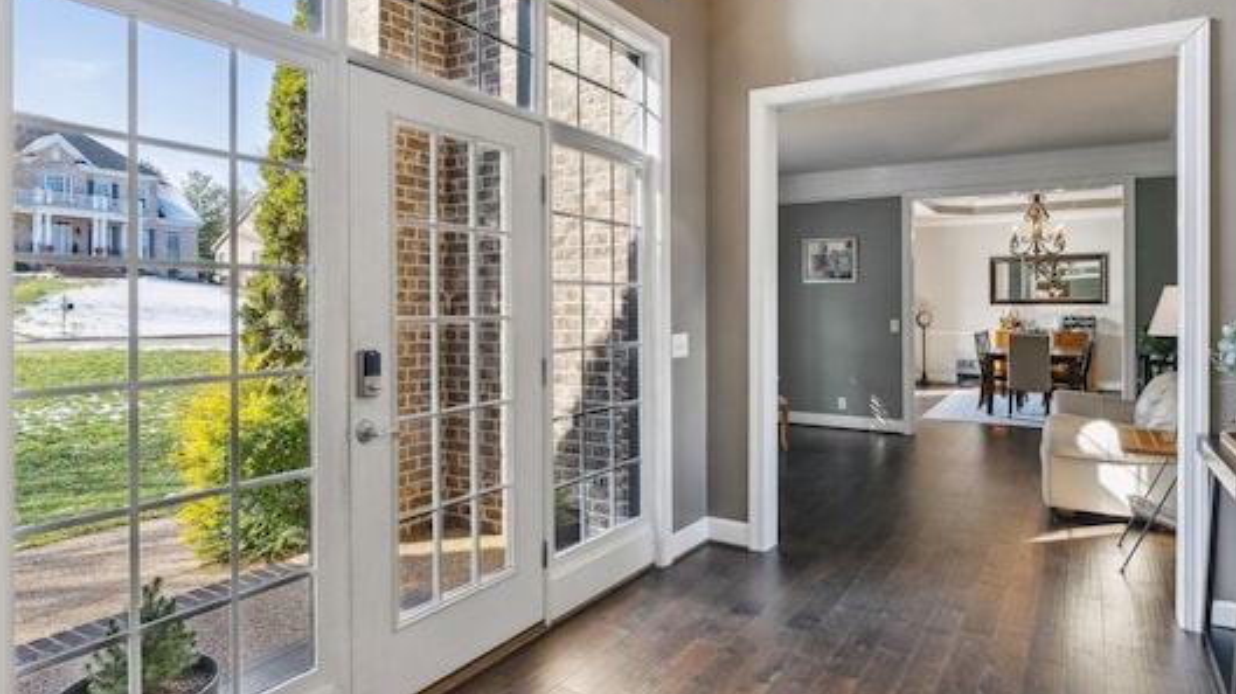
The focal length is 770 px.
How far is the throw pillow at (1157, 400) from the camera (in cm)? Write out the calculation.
Opposite edges: (1170, 370), (1170, 431)
True size ≈ 34.6 cm
Size in pixels = 431 - 370 = 61 px
Distance from the camera = focal length * true size / size in pixels = 770 * 34.6 / 61 = 436.8 cm
